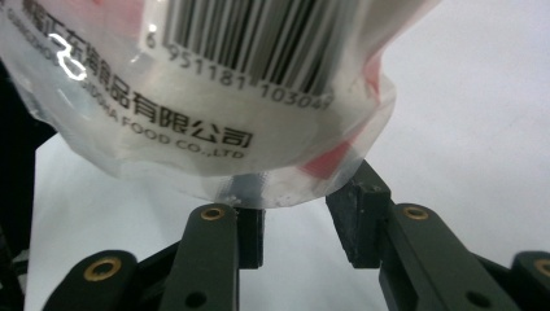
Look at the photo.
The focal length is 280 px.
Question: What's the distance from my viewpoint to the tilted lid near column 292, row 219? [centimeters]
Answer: no tilted lid visible

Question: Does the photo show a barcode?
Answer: yes

